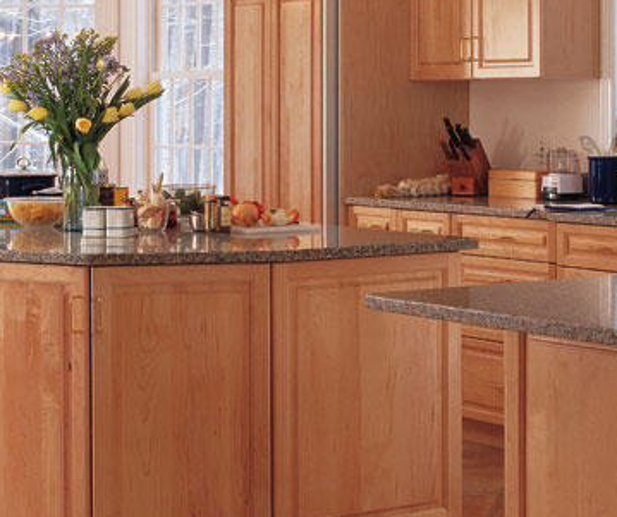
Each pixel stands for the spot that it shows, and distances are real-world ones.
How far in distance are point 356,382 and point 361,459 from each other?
0.22 m

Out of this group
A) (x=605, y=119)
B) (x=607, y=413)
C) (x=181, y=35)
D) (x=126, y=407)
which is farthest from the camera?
(x=181, y=35)

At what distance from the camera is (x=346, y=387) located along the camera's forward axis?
3.99m

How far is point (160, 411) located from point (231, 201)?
0.80 metres

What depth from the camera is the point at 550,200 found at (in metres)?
6.04

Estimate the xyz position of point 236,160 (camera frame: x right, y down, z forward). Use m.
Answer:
(-0.35, -0.47, 6.96)

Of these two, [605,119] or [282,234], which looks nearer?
[282,234]

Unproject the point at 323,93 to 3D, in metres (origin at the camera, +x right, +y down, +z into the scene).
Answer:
(0.07, -0.74, 6.47)

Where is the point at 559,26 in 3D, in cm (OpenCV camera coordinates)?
(105, -97, 603)

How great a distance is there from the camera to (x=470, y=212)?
5.88 m

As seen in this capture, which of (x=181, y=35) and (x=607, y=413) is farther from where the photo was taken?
(x=181, y=35)

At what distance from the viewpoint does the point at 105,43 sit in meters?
4.39

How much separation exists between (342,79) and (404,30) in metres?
0.40

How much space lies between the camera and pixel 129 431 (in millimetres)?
3857

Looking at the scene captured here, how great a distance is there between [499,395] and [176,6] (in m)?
3.78

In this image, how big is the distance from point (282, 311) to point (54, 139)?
3.31 ft

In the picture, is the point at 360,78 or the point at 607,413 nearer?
the point at 607,413

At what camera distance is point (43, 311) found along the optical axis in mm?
3885

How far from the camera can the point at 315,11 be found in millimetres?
6484

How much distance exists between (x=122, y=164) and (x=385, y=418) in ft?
16.0

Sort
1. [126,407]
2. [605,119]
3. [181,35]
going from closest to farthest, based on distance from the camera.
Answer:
1. [126,407]
2. [605,119]
3. [181,35]

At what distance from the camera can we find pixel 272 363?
390 centimetres

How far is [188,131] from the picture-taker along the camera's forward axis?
844cm
